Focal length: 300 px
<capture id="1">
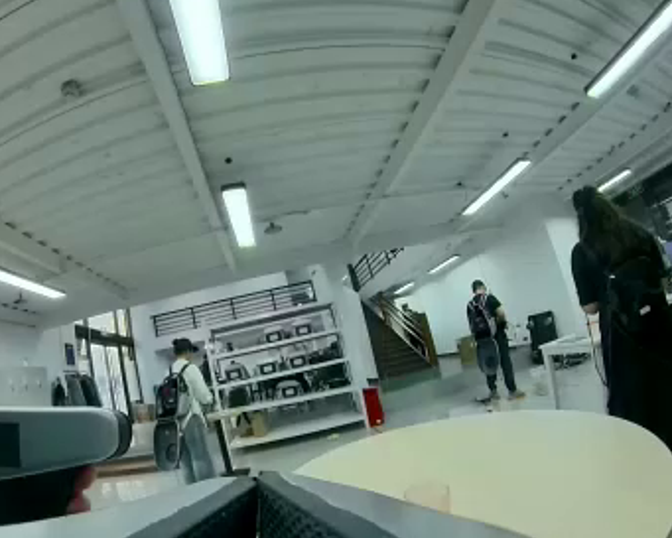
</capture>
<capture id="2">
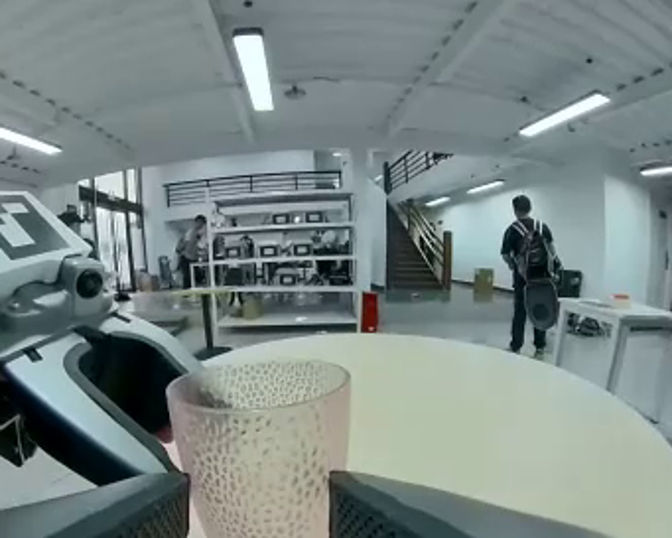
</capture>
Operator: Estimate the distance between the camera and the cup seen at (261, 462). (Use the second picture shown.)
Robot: 0.09m
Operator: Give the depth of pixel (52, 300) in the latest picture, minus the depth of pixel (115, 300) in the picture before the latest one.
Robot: -3.79m
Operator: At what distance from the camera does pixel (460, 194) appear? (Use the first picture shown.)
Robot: 4.49m
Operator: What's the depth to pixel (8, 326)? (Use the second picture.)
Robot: 0.09m
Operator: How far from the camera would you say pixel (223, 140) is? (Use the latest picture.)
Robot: 4.17m
